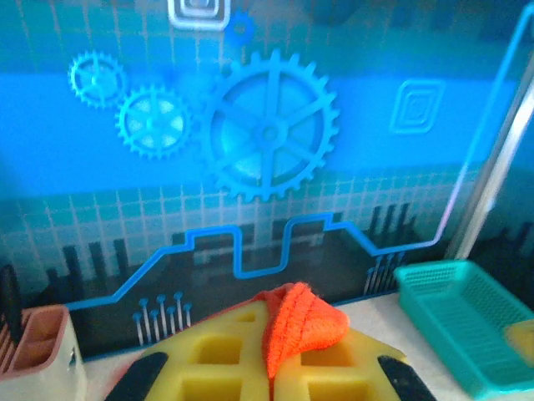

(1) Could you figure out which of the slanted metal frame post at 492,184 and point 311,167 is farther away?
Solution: the slanted metal frame post at 492,184
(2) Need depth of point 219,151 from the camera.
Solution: around 23.5 inches
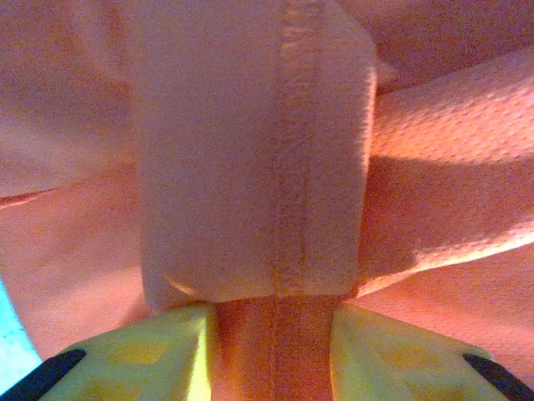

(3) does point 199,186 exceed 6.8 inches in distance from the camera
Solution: no
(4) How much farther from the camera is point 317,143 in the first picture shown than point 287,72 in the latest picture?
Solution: 22.8 inches
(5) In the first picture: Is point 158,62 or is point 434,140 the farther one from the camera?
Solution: point 434,140
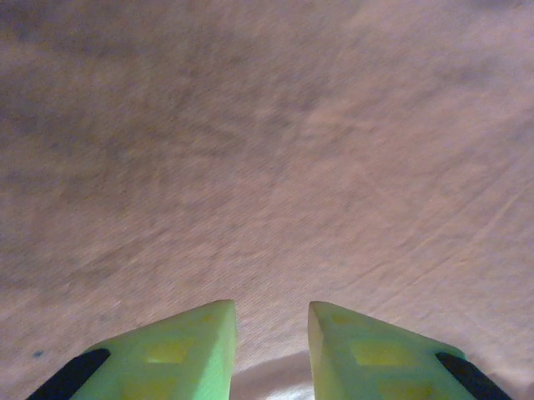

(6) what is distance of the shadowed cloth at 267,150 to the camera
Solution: around 5.4 inches
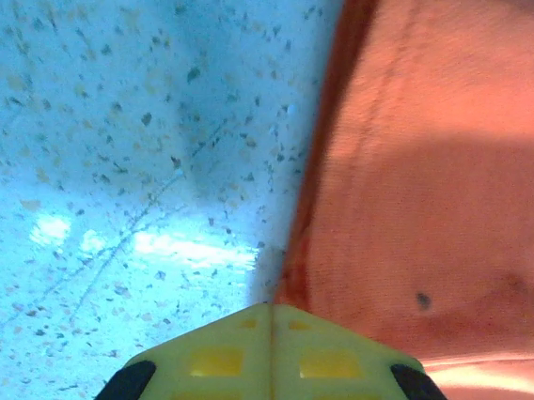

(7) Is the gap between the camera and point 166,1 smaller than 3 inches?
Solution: no
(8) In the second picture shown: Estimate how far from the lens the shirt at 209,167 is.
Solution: around 3.4 inches
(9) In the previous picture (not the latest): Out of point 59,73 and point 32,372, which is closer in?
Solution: point 59,73
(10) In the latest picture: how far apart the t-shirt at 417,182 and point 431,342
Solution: around 2.7 inches
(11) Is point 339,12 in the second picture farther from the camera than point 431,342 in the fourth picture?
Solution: no
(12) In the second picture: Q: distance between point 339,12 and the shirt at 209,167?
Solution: around 1.9 inches
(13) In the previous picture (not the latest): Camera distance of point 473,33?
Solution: around 6.2 inches
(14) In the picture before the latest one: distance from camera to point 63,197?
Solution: around 4.5 inches
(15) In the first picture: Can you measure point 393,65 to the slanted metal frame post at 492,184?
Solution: around 17.8 inches
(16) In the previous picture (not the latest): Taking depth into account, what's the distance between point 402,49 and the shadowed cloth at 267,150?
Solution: around 3.1 inches
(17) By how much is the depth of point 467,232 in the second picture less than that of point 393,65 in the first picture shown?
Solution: 21.1 inches
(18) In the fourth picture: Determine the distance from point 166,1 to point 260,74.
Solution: around 1.3 inches
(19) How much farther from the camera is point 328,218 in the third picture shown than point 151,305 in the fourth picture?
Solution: 1.1 inches
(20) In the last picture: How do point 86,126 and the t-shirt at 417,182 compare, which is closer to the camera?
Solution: point 86,126
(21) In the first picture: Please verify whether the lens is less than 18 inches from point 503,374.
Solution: no
